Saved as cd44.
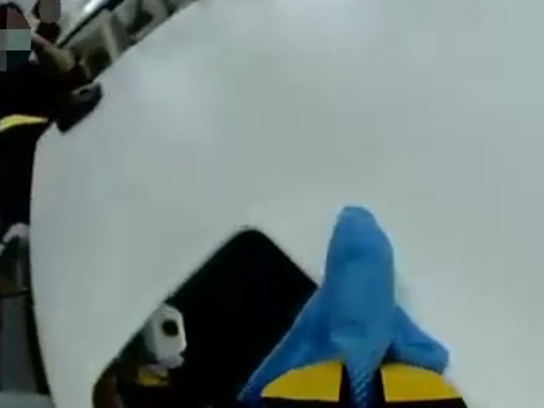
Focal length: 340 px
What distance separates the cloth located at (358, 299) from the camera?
Roughly 0.109 m.

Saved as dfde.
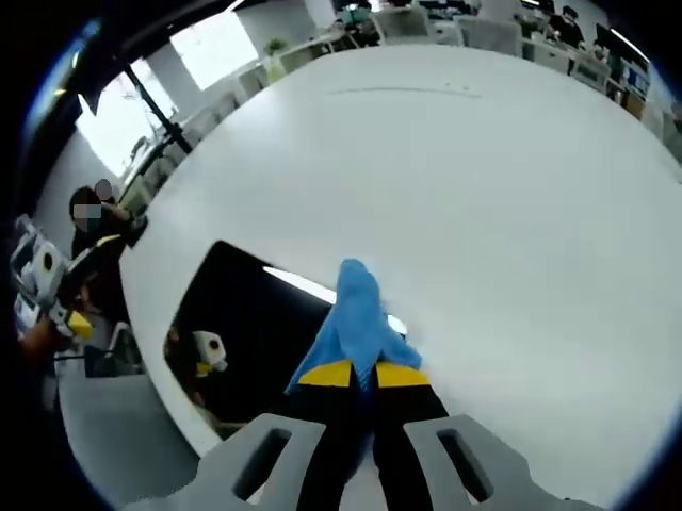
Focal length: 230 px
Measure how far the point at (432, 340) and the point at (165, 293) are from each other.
My estimate is 0.323 m.

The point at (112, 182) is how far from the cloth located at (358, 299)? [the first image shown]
Just about 0.263 m.

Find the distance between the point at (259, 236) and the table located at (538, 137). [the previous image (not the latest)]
The distance is about 0.169 m.

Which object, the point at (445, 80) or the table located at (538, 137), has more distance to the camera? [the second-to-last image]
The point at (445, 80) is deeper.

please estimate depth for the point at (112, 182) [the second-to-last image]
About 0.296 m from the camera.

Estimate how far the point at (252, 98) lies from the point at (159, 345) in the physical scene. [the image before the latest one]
Close to 0.195 m.

